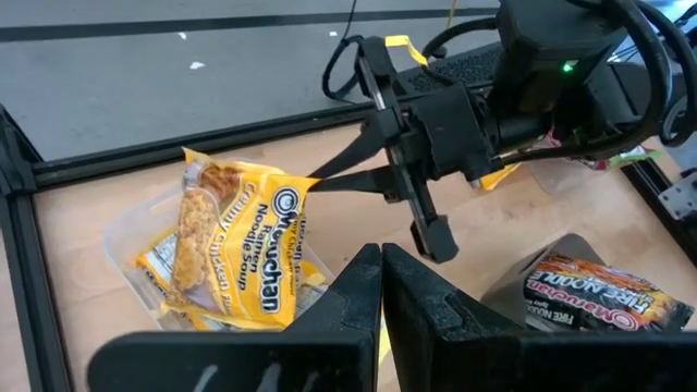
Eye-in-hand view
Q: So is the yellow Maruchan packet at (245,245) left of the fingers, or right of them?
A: Left
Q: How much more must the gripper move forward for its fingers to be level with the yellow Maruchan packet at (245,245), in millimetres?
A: Approximately 150 millimetres
